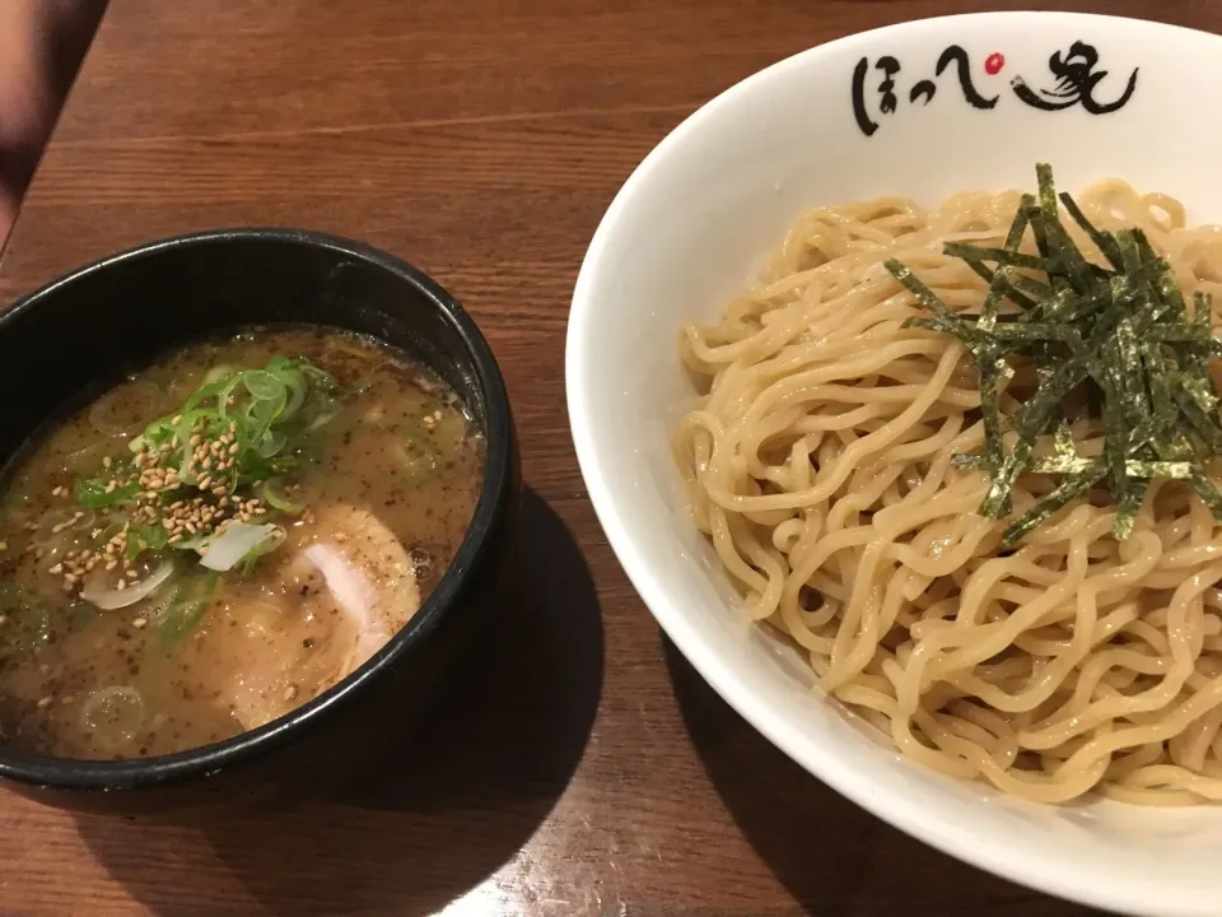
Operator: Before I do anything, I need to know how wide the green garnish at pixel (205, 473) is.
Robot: 41 mm
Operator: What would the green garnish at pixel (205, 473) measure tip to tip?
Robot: 82 mm
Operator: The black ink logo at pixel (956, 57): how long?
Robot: 76 mm
